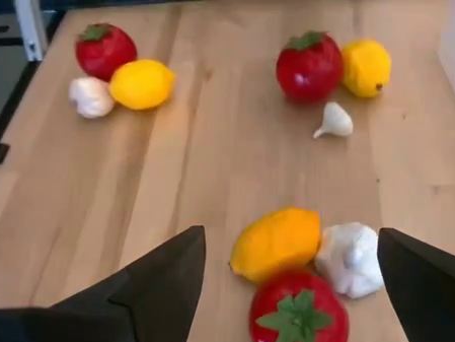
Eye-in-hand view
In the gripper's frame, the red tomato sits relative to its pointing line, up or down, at 9.0 cm down.
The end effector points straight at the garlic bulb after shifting 5.0 cm to the right and 7.2 cm down.
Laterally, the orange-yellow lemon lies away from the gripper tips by 0.3 cm to the left.
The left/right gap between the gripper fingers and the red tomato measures 1.0 cm to the right.
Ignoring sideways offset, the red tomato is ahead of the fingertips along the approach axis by 6.3 cm.
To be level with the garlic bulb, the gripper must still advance 10.1 cm.
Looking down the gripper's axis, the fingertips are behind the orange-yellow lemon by 11.5 cm.
